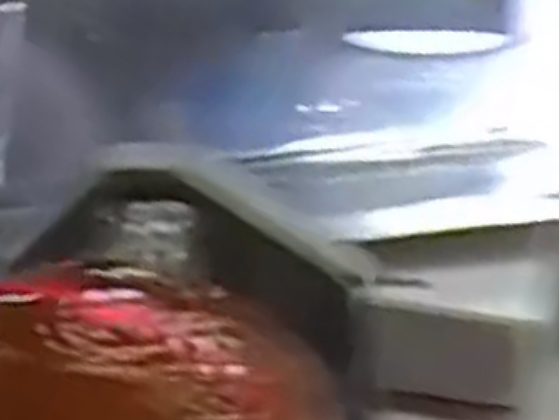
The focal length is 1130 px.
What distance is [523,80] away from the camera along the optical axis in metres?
0.417

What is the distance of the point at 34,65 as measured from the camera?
16.44 inches

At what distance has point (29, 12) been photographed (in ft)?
1.423

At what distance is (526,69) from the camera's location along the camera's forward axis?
1.387ft

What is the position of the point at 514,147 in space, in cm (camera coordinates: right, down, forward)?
(7.9, -2.1, 37.5)

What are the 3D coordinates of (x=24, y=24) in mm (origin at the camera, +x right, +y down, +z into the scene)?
(-96, -69, 431)

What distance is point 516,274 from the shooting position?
33.2 centimetres

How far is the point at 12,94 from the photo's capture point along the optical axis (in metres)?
0.408

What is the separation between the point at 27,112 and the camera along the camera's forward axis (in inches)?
15.97

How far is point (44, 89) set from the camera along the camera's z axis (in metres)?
0.413

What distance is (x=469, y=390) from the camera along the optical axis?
342 millimetres
